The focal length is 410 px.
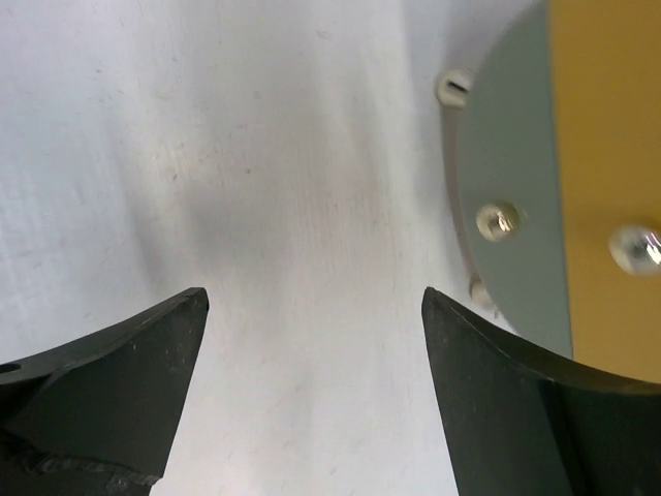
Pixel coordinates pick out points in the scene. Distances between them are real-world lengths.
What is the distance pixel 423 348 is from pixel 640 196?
19.0 centimetres

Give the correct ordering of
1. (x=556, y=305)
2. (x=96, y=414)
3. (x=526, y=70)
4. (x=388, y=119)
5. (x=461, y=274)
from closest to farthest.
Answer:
(x=96, y=414) → (x=526, y=70) → (x=556, y=305) → (x=388, y=119) → (x=461, y=274)

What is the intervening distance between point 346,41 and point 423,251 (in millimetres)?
153

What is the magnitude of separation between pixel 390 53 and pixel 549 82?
11.6 centimetres

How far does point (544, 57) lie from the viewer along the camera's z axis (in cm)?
18.3

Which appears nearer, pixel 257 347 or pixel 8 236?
pixel 8 236

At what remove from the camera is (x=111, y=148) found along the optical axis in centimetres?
20.7

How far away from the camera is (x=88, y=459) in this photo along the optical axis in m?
0.078

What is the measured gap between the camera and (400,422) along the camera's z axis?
32.1cm

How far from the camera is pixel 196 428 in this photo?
0.249 metres

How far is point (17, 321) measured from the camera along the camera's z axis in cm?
20.1

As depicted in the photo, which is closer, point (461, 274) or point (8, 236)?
point (8, 236)

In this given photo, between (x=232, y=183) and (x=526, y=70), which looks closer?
(x=526, y=70)

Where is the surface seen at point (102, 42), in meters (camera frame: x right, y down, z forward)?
(-0.113, -0.105, 0.198)

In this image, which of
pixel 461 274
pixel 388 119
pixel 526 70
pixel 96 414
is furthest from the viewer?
pixel 461 274

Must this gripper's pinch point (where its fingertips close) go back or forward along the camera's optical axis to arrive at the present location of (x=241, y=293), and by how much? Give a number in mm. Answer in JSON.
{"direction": "forward", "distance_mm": 99}

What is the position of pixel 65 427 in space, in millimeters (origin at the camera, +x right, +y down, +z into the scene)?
(-47, 31, 71)

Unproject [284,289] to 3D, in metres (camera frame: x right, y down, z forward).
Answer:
(-0.030, 0.023, 0.261)

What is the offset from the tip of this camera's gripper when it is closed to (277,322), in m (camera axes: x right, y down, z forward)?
(-0.028, 0.028, 0.113)

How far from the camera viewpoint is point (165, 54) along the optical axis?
0.692ft

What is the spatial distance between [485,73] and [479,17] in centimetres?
10.9

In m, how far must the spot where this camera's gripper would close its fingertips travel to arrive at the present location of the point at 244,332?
0.119

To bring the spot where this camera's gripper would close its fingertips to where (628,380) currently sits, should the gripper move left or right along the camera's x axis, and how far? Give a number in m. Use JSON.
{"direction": "right", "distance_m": 0.060}

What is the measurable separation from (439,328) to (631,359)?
0.141 m

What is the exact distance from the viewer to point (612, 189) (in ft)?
0.580

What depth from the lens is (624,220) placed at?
177mm

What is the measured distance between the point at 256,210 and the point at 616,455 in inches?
8.44
